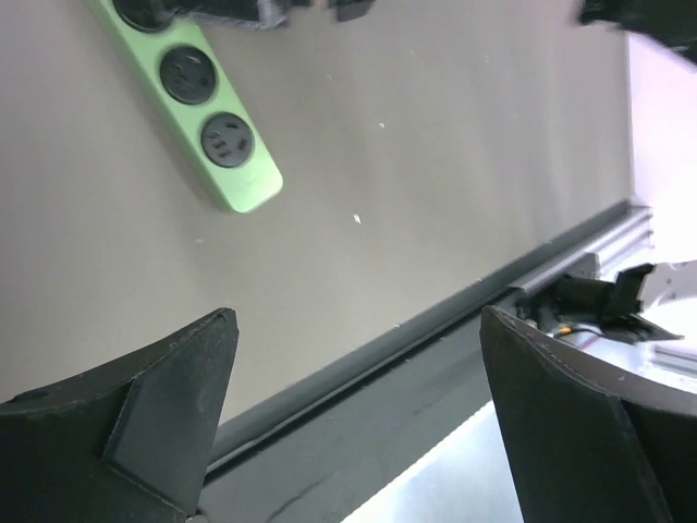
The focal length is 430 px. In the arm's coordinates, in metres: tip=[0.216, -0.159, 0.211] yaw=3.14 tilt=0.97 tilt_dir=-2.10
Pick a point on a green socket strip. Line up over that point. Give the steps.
Green socket strip: at (245, 185)
Going straight down, the gripper lands at: (201, 272)
Gap right in the picture ≈ 0.023 m
Gap up in the picture ≈ 0.061 m
Picture right, in the arm's axes = (cos(yaw), sin(yaw)) = (cos(3.14), sin(3.14)) = (-1.000, 0.002)
Picture up, in the arm's axes = (-sin(yaw), cos(yaw)) = (-0.002, -1.000)
Move = gap right * picture right + gap up * picture up = 0.023 * (-1.000, 0.002) + 0.061 * (-0.002, -1.000) = (-0.023, -0.061) m
New position = tip + move = (0.216, -0.159) + (-0.023, -0.061) = (0.193, -0.220) m
Length of the move = sqrt((-0.023)^2 + (-0.061)^2) = 0.065 m
Lined up before moving (within 0.02 m)? 0.065 >= 0.02, so no
